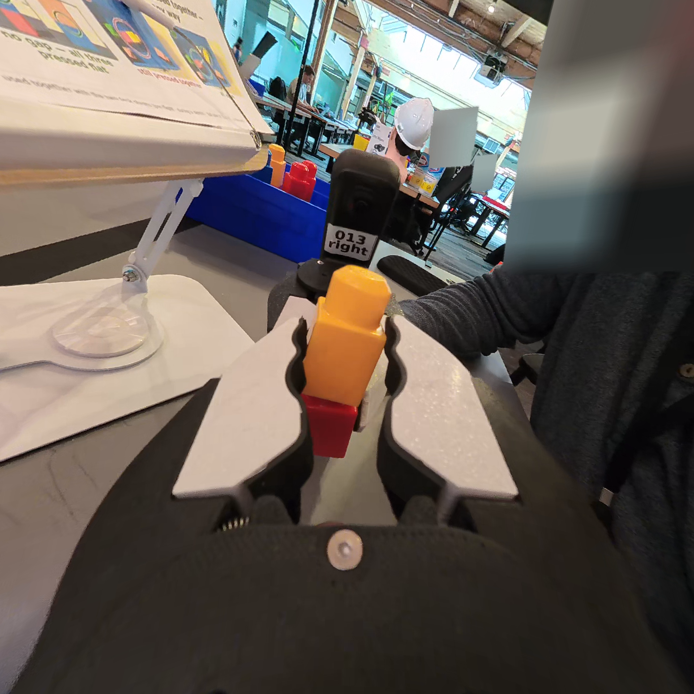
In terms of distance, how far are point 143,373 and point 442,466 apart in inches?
9.99

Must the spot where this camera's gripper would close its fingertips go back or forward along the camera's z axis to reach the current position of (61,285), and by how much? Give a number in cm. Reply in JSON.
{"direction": "forward", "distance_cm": 12.8}

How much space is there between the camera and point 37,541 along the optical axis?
0.149m

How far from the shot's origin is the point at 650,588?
0.239 m

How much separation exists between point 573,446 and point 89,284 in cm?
52.9

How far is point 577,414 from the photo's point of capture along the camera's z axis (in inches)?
12.58

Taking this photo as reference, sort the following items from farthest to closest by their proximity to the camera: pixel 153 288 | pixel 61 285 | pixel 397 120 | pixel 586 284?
pixel 397 120 > pixel 586 284 > pixel 153 288 > pixel 61 285

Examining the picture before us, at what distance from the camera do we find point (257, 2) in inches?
194.69

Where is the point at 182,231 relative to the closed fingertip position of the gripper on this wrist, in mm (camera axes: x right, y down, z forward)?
(-245, -161, 291)

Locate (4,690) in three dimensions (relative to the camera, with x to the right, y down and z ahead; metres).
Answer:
(-0.137, 0.137, 0.116)

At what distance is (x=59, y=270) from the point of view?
28.8 cm

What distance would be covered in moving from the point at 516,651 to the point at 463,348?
0.408 metres

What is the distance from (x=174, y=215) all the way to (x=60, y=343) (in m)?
0.134

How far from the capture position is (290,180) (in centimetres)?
44.9

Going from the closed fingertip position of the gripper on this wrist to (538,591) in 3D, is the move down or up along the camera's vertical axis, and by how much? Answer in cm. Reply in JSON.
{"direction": "down", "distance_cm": 4.8}

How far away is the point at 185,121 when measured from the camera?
16.9cm

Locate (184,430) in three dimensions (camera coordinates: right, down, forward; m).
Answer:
(-0.041, 0.021, 0.074)

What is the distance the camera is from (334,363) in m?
0.129

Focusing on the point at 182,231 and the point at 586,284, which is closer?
the point at 586,284

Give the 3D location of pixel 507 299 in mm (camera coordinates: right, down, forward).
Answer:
(232, -69, 421)

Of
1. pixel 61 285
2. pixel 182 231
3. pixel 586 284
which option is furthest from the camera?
pixel 182 231

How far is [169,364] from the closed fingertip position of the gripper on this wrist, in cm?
19.1

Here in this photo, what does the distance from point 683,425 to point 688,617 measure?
14.3cm

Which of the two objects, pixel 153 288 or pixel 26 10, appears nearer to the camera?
pixel 26 10

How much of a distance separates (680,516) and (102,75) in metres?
0.464

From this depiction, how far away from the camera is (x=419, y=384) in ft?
0.295

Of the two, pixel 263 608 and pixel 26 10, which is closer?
pixel 263 608
